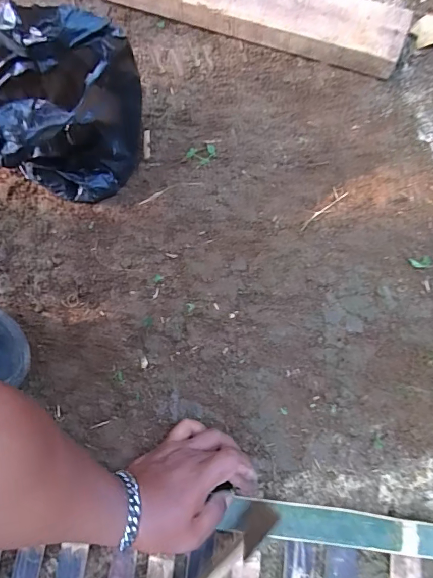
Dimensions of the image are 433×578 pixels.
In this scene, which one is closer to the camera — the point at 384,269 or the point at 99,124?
the point at 99,124

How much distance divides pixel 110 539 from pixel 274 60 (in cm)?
61.0

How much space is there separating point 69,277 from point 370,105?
1.505 ft

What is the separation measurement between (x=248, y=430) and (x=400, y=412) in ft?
0.571

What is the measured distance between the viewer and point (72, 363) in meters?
0.466

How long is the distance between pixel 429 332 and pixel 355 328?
0.292 feet

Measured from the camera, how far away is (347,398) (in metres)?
0.453

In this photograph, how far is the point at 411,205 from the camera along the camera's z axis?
1.717 ft

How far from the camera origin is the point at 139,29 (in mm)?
588

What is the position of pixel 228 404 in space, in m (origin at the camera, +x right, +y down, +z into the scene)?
(0.013, 0.131, 0.448)

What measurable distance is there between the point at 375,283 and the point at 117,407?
1.110 ft

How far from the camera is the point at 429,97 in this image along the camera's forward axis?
56.4 cm

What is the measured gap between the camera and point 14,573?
39.6 cm

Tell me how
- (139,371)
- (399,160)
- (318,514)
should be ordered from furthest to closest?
1. (399,160)
2. (139,371)
3. (318,514)

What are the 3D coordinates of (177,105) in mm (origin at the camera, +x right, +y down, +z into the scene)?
(-53, -246, 554)

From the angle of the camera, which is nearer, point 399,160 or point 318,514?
point 318,514

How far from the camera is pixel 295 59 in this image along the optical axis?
1.879 ft

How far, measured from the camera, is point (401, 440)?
0.445 metres

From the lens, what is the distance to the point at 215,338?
469 mm

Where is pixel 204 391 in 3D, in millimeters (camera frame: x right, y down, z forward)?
(-14, 118, 452)

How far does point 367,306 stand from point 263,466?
0.221 m

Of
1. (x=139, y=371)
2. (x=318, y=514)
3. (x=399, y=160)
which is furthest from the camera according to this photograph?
(x=399, y=160)
